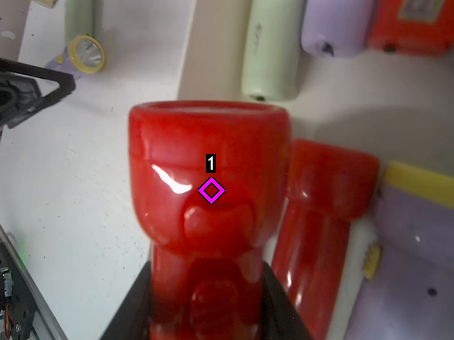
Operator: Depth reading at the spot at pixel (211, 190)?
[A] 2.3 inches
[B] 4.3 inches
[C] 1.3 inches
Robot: A
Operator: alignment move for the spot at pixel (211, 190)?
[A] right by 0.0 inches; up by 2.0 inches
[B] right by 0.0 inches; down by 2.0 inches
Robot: A
